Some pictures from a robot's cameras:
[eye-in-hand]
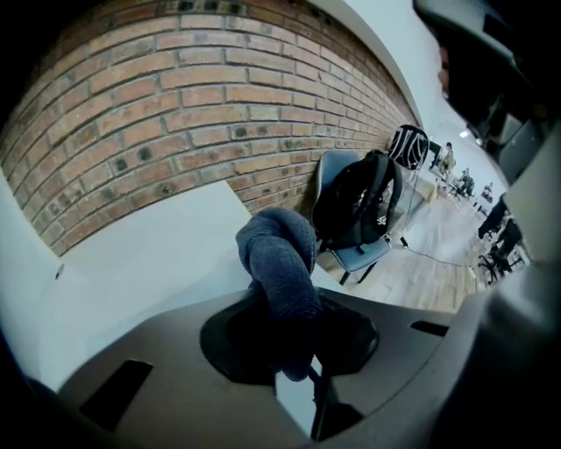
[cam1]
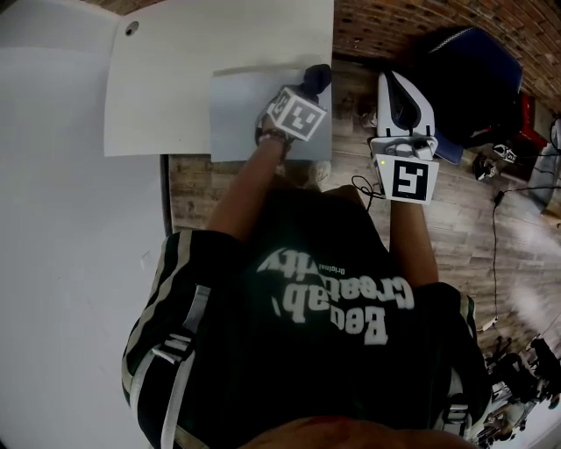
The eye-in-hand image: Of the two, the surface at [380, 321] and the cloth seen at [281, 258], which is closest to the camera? the surface at [380, 321]
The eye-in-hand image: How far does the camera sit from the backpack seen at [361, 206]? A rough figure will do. 19 inches
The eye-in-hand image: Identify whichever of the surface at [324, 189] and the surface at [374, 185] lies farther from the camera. the surface at [324, 189]
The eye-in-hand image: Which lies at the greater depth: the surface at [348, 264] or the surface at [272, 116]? the surface at [348, 264]
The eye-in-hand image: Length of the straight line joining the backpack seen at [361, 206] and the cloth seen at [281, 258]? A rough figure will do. 21 inches
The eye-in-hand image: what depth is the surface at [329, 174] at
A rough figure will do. 24 inches
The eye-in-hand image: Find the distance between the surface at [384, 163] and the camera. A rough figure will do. 16 inches
